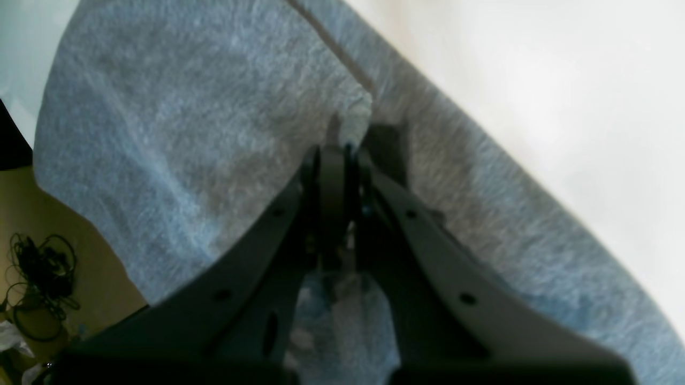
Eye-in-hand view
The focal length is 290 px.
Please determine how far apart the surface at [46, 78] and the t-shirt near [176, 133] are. 14.2 cm
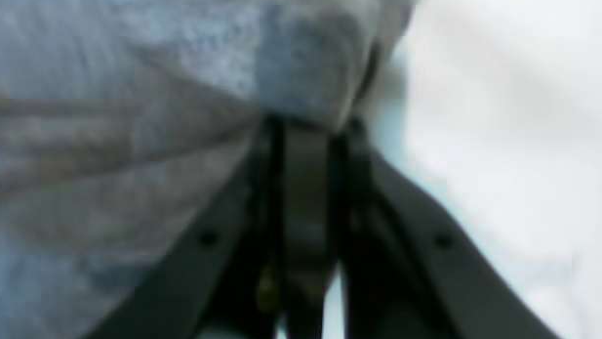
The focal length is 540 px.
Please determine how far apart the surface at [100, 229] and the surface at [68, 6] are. 6.3 cm
